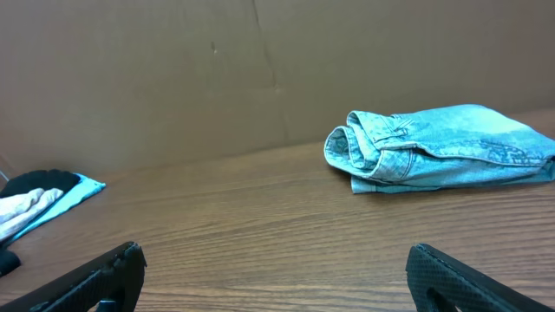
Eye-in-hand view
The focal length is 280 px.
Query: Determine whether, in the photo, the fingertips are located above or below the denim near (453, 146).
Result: below
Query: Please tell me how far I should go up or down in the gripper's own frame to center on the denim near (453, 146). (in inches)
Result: down 2.9 inches
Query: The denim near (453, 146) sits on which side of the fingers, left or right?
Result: right
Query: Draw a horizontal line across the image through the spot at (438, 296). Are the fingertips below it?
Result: no
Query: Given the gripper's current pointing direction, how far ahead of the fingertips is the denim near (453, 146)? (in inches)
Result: 10.8 inches
